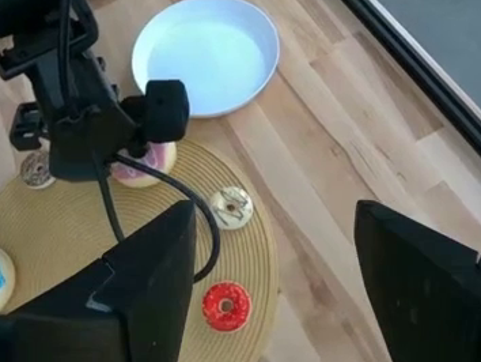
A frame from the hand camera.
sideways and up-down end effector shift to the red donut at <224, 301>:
left 2.9 centimetres; down 24.5 centimetres
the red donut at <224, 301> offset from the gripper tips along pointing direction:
27.0 centimetres
